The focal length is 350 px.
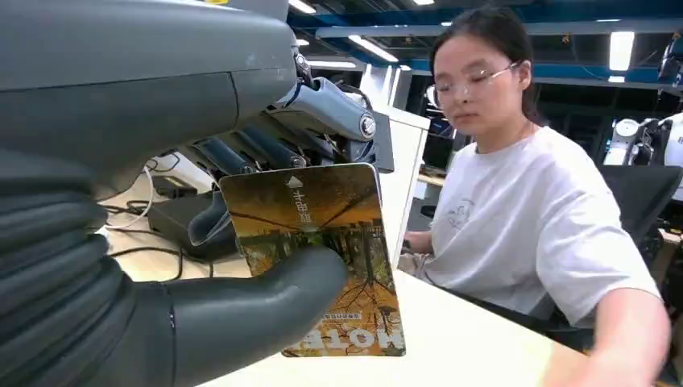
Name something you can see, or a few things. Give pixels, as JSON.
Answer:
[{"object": "card", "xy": [364, 262]}]

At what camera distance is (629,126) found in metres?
1.560

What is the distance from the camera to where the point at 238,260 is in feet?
1.607

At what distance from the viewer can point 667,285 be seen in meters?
1.493

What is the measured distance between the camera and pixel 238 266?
0.475 metres

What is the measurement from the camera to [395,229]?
549mm
